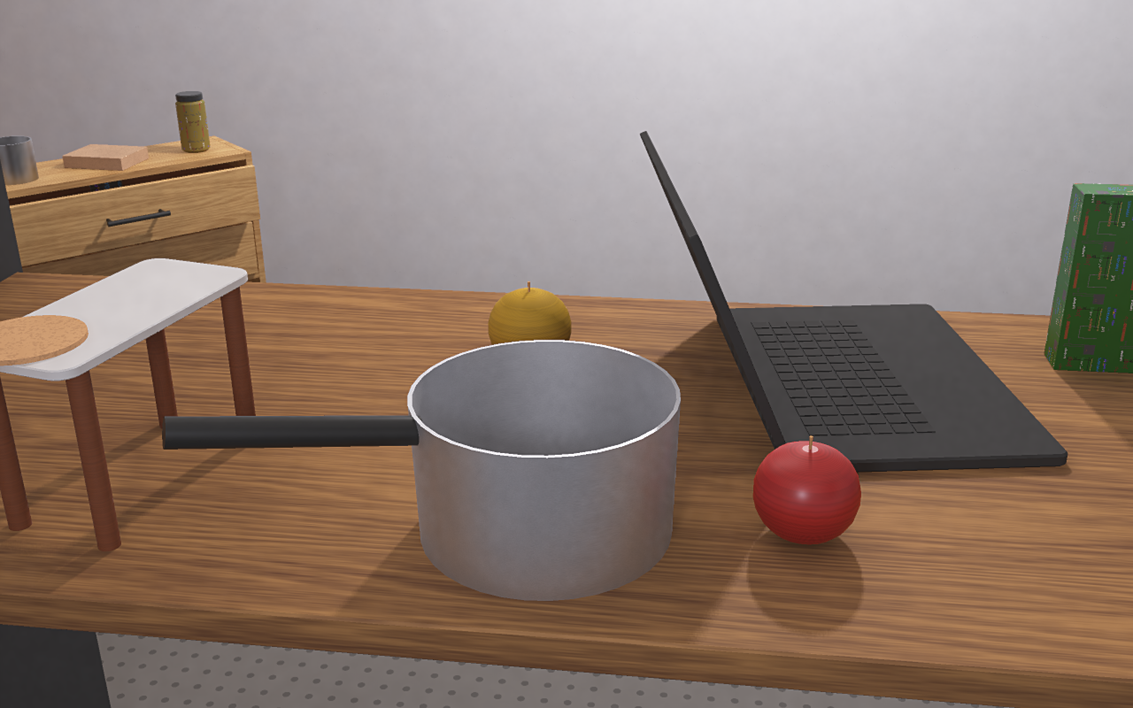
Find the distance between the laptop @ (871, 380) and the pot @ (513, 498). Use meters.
0.474 metres

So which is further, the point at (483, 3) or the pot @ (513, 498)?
the point at (483, 3)

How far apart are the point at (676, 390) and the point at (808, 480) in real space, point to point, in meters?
0.115 metres

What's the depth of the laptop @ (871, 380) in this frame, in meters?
1.118 metres

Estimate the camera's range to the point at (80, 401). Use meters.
0.826 metres

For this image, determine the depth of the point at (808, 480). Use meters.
0.841 metres

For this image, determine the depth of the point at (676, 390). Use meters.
0.860 metres

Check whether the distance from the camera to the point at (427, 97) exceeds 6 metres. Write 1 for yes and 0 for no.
0

